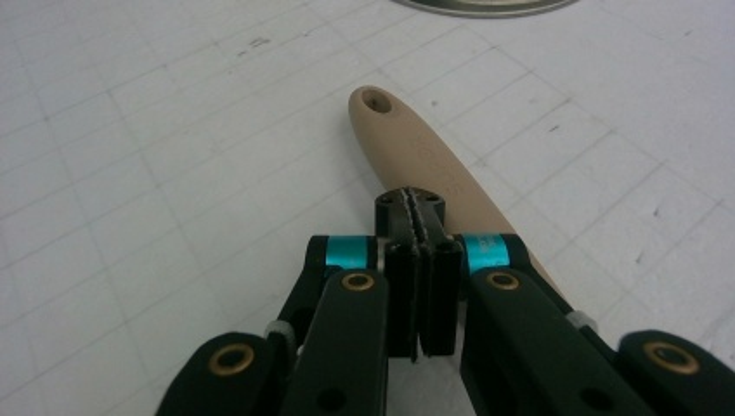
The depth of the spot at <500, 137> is 13.4 centimeters.
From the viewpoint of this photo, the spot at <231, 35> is 16.7 centimeters away.
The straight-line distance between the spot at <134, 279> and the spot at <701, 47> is 22.9 centimeters.
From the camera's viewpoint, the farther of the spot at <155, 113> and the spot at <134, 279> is the spot at <155, 113>.
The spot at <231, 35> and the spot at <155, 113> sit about 5.1 centimeters from each other.
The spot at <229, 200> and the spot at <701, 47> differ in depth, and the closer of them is the spot at <229, 200>.
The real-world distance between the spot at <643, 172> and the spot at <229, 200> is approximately 13.8 centimeters.
